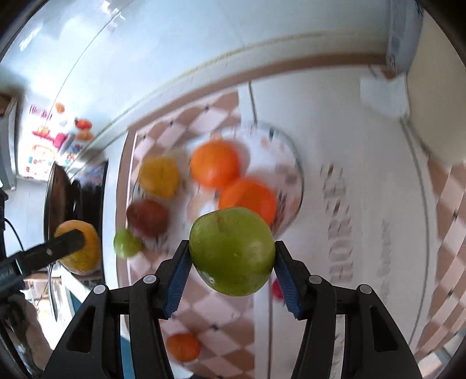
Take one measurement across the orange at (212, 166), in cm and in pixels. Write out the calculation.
Physical size ≈ 5.9 cm
Edge pixels: (193, 177), (236, 153)
Size in the image = √((236 − 193)² + (177 − 153)²) = 49 px
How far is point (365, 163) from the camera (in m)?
0.174
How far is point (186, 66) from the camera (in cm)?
26.0
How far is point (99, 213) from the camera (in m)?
0.393
